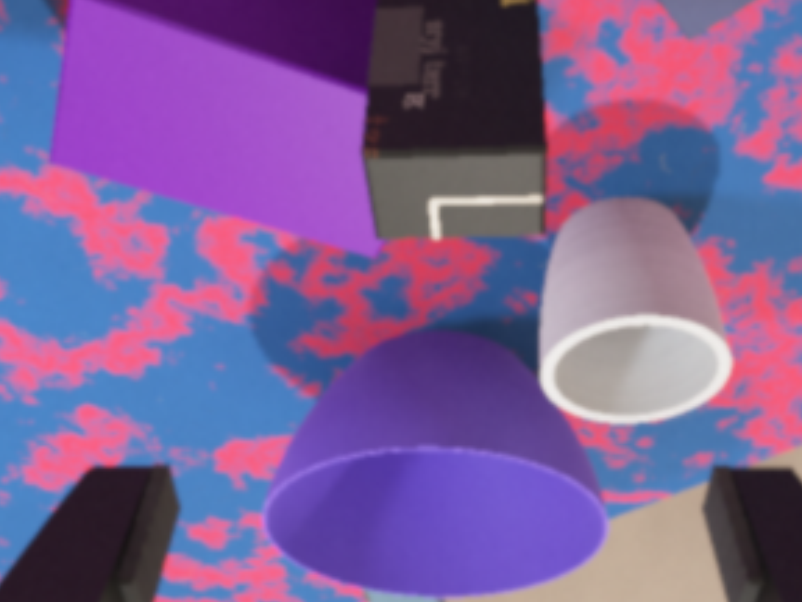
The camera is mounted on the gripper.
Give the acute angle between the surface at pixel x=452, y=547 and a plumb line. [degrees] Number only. 16
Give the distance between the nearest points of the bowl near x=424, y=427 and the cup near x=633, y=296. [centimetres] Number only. 1.4
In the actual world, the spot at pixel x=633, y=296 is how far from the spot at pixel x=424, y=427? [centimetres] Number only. 6.6
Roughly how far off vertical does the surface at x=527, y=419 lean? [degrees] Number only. 16
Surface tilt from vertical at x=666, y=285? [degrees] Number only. 3
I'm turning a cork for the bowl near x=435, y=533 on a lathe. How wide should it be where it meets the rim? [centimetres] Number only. 10.1
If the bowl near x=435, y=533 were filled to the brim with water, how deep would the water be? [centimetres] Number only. 5.2
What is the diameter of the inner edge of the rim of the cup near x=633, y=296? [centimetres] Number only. 4.0
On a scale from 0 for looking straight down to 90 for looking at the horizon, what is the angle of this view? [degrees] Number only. 52
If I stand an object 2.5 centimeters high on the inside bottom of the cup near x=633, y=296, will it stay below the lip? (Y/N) Y
